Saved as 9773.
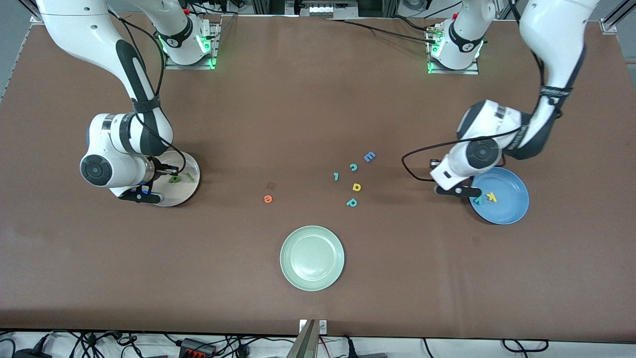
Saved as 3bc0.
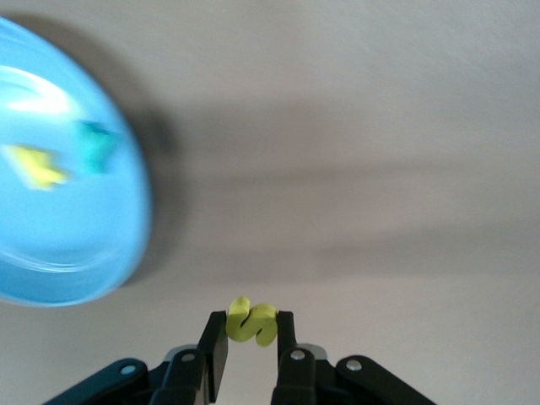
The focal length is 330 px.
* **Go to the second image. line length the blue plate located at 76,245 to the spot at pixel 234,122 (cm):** 15.3
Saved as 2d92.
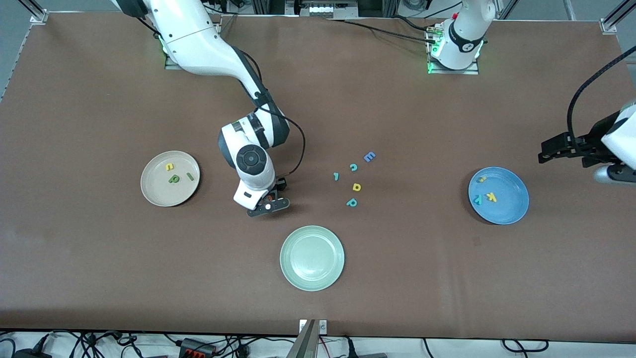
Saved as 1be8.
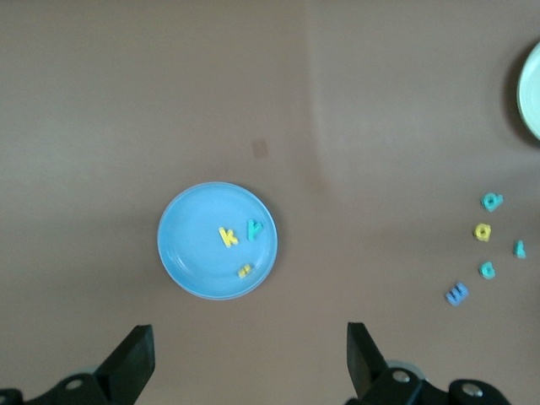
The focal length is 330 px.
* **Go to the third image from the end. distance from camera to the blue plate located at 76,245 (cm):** 24.2
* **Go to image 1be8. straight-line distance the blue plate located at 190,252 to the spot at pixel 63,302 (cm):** 24.6
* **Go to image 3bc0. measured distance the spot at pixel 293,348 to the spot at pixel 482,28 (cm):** 17.8
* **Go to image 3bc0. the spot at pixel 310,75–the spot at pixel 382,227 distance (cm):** 10.4
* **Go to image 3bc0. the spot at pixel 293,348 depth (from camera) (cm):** 12.2
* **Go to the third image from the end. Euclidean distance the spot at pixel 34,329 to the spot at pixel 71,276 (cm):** 10.0
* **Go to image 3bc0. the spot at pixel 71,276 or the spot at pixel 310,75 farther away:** spot at pixel 71,276
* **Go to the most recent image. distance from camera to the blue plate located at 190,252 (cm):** 56.2
